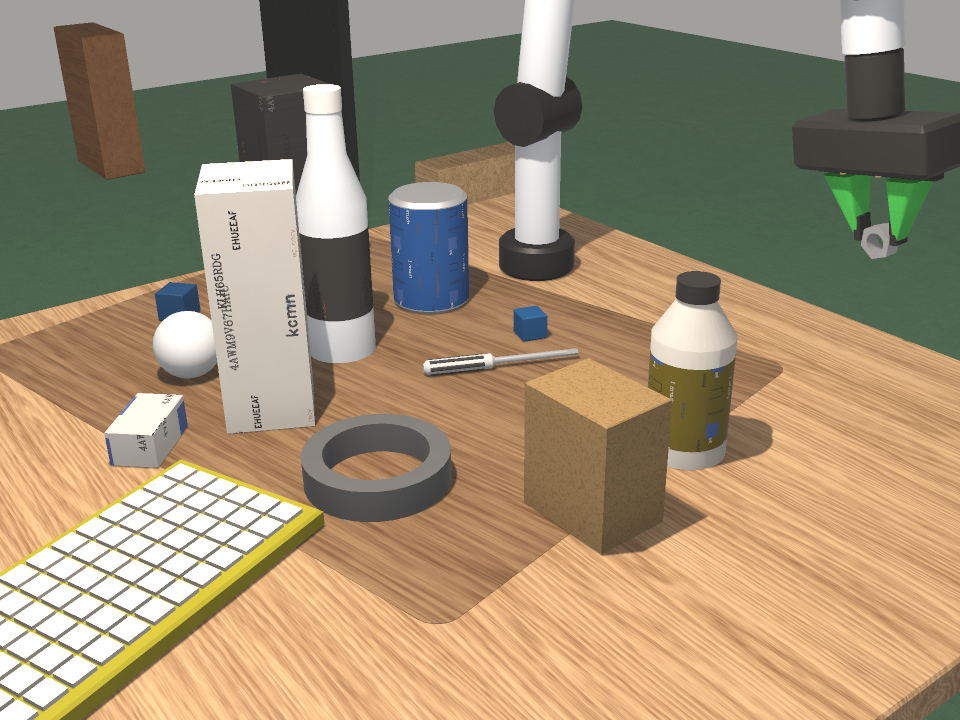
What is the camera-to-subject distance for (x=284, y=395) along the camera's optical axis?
0.819m

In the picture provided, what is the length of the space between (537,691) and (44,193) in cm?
358.8

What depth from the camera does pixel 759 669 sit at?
1.938 ft

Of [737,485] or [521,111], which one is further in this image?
[521,111]

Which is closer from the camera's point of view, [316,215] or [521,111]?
[316,215]

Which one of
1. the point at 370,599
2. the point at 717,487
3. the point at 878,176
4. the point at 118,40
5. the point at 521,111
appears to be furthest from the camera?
the point at 118,40

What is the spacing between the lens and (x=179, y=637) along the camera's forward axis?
0.614m

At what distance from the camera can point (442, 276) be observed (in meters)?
1.006

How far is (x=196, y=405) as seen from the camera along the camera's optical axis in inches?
34.19

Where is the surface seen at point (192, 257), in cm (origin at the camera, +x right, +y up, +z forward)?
(-84.5, 30.1, 315.2)

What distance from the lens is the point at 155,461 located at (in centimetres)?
78.1

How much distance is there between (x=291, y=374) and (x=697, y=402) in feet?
0.991

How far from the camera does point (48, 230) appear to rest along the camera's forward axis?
11.094 ft

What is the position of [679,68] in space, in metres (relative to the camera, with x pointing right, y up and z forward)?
(1.018, 1.487, 5.469)

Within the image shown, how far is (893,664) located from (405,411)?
410 mm

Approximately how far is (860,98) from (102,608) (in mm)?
653

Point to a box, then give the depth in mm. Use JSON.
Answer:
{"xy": [146, 430], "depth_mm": 776}

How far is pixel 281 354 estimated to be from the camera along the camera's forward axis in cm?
80.4
